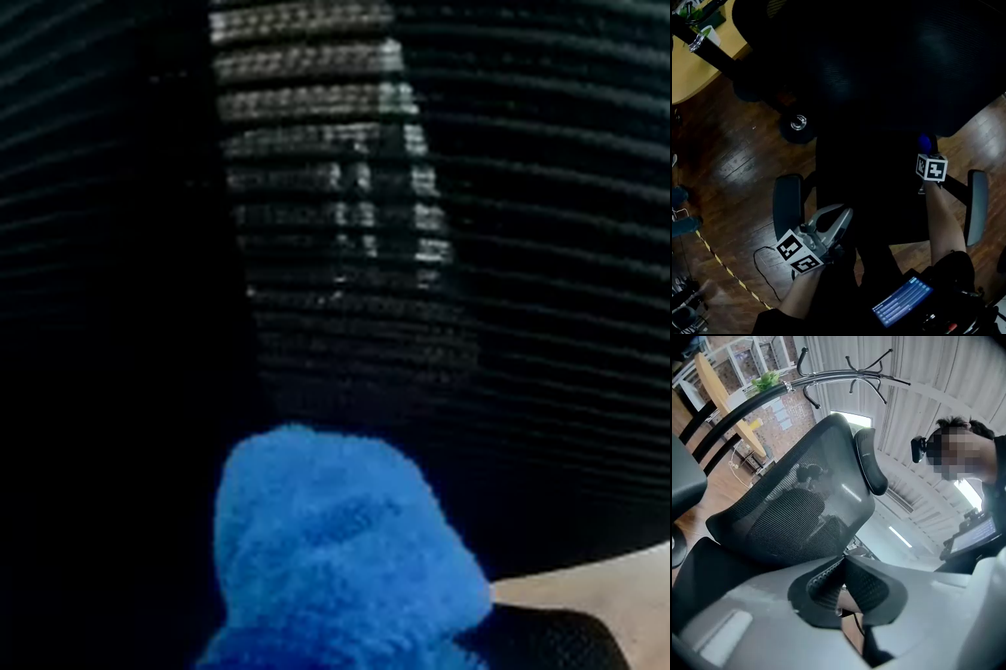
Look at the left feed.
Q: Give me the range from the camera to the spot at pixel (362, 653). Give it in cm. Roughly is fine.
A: 6
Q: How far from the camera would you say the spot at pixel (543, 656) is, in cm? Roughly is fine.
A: 10
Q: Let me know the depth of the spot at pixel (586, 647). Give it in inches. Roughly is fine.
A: 4
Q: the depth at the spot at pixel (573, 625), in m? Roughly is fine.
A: 0.11
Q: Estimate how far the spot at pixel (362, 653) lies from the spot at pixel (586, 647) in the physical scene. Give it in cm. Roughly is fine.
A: 9
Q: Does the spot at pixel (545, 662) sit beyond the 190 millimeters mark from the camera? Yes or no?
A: No.
